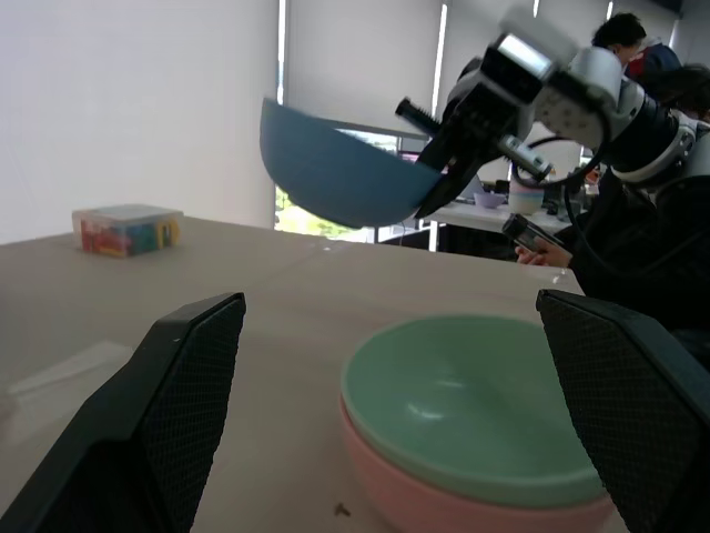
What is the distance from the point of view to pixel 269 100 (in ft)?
0.90

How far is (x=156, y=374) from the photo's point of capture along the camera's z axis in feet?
0.21

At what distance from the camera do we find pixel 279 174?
287mm

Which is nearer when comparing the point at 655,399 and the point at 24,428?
the point at 655,399

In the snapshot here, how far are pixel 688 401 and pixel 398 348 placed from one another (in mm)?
223

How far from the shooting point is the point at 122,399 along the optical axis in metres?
0.06

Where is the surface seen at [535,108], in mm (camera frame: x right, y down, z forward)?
(130, -116, 313)

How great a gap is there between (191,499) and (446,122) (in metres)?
0.29

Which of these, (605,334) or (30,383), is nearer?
(605,334)

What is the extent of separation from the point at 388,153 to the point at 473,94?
0.257ft

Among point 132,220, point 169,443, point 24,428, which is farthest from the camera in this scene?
point 132,220

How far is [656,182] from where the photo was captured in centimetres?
37.9

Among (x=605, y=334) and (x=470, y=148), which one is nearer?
(x=605, y=334)

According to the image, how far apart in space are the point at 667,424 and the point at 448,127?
0.27 m

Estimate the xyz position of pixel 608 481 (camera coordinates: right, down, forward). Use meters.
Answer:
(0.045, 0.038, 0.077)

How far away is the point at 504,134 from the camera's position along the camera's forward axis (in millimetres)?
293

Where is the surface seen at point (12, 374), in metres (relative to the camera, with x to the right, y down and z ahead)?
(-0.251, 0.078, 0.316)

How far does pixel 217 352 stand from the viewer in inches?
3.31

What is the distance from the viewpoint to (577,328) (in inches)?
3.37

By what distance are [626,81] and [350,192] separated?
9.79 inches

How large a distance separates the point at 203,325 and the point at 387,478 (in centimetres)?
13.1

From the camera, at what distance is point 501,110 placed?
11.19 inches

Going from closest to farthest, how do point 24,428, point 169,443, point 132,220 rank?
point 169,443 < point 24,428 < point 132,220
